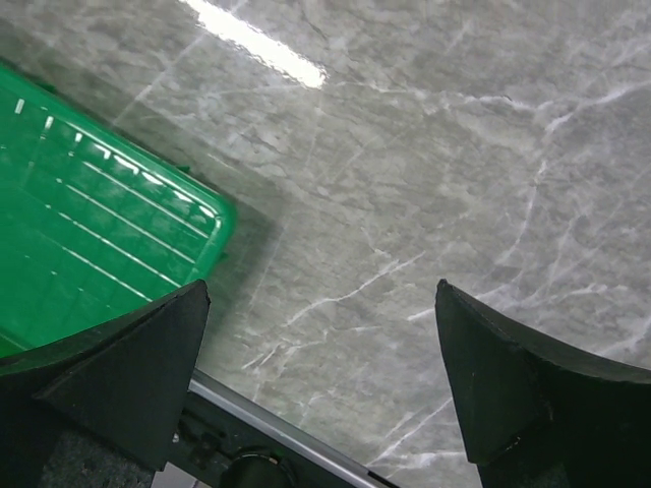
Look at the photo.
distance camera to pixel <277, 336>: 13.4 inches
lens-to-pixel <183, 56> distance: 12.1 inches
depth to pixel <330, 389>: 13.6 inches
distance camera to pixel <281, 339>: 13.4 inches
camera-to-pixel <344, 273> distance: 12.8 inches
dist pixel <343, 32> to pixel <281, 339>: 9.7 inches
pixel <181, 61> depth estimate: 12.1 inches
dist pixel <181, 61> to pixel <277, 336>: 9.2 inches
